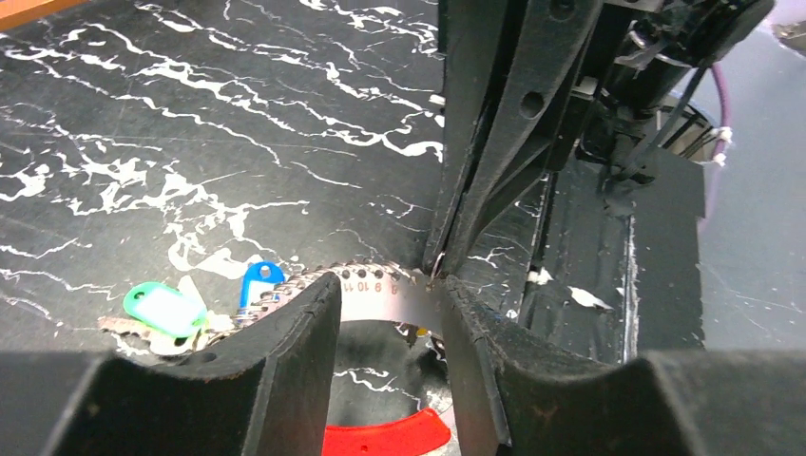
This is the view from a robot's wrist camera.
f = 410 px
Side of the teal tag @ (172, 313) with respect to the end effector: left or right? left
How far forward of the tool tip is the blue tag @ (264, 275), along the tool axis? about 52 millimeters
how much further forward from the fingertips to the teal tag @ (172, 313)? about 26 millimeters
